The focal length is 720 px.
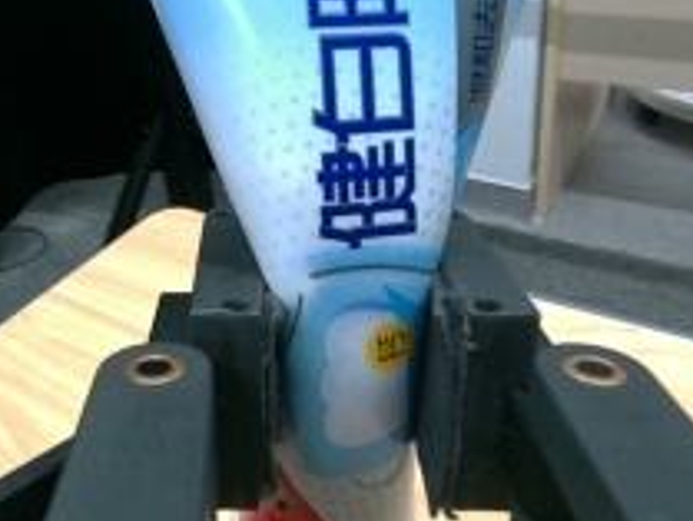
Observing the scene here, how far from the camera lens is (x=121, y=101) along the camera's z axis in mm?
1595

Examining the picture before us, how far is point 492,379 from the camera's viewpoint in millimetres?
77

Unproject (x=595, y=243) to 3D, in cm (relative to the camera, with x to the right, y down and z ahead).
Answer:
(48.5, -3.6, 148.4)

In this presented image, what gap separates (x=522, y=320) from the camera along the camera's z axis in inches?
2.92

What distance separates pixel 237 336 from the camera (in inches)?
2.94

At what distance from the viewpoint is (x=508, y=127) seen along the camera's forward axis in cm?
152.4

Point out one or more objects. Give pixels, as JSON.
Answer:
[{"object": "tube", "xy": [363, 144]}]

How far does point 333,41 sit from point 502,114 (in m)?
1.508

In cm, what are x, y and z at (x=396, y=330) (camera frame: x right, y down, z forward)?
(0.5, 0.8, 8.4)

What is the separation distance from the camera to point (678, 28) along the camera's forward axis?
1.273 m

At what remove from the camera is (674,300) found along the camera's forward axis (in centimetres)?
134.0

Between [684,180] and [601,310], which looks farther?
[684,180]

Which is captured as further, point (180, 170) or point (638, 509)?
point (180, 170)

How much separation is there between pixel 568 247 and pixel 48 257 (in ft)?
3.681

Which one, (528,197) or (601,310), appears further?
(528,197)

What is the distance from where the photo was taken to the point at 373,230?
0.078 metres

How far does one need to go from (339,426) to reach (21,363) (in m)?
0.416

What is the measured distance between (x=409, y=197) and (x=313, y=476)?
3.7 centimetres
